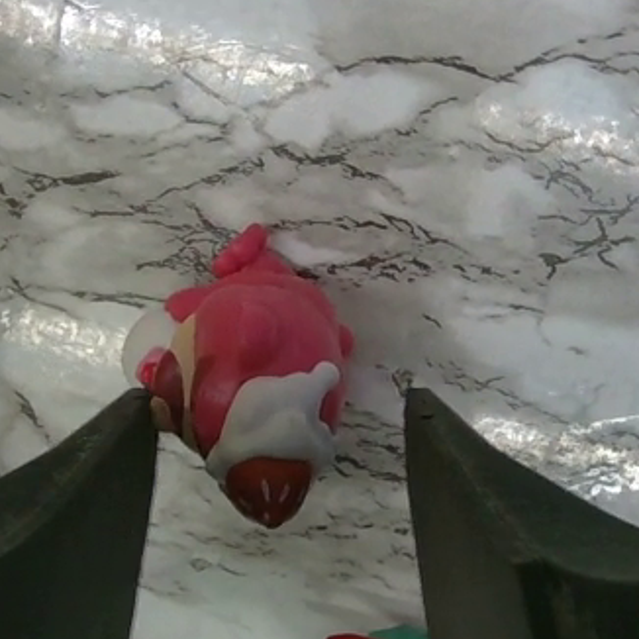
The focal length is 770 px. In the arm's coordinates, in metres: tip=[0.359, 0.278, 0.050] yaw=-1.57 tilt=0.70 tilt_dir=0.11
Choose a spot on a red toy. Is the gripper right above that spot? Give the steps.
Red toy: pixel (242, 361)
Going straight down, the gripper lands at: (279, 409)
Offset right in the picture ≈ -0.004 m
Offset up in the picture ≈ 0.013 m
Picture right, in the arm's axes = (cos(yaw), sin(yaw)) = (cos(-1.57), sin(-1.57)) = (0.001, -1.000)
Picture up, in the arm's axes = (-sin(yaw), cos(yaw)) = (1.000, 0.001)
Move = offset right * picture right + offset up * picture up = -0.004 * (0.001, -1.000) + 0.013 * (1.000, 0.001) = (0.013, 0.004) m
Target = tip + move = (0.359, 0.278) + (0.013, 0.004) = (0.372, 0.282) m
Length of the move = sqrt(0.013^2 + 0.004^2) = 0.014 m
Lined up (within 0.02 m)? 0.014 < 0.02, so yes
